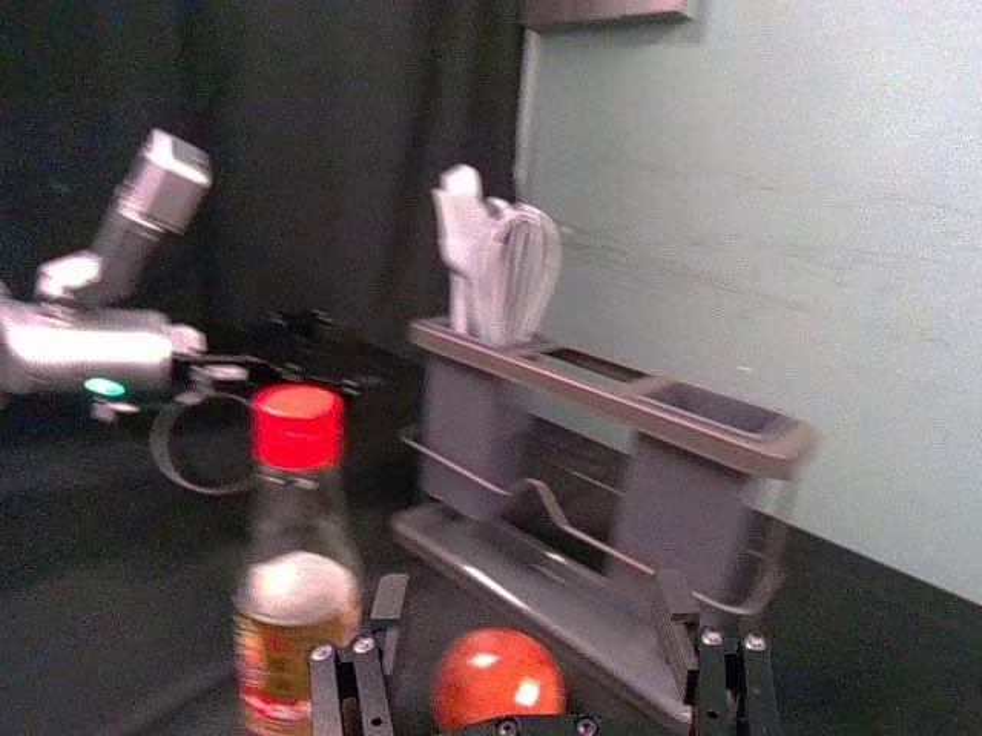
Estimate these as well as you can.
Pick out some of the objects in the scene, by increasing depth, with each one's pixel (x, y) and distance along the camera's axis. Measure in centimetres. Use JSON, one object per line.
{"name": "glass bottle", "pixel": [299, 584], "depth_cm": 22.3}
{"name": "gray utensil holder", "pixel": [695, 460], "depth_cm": 28.2}
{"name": "red tomato", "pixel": [484, 673], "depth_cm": 28.8}

